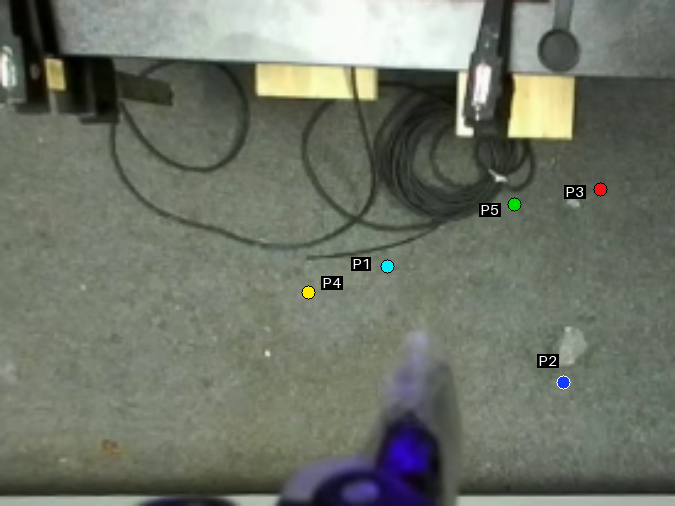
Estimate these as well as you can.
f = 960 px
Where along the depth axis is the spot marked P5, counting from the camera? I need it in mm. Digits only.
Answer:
1140
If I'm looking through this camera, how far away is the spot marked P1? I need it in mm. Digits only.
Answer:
1179
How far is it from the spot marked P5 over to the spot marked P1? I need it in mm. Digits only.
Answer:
172
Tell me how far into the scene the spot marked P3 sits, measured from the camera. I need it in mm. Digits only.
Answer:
1119
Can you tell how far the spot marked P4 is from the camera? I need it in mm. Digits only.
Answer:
1201
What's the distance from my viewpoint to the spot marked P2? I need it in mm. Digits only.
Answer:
1151
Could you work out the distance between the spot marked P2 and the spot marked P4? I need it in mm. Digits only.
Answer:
332
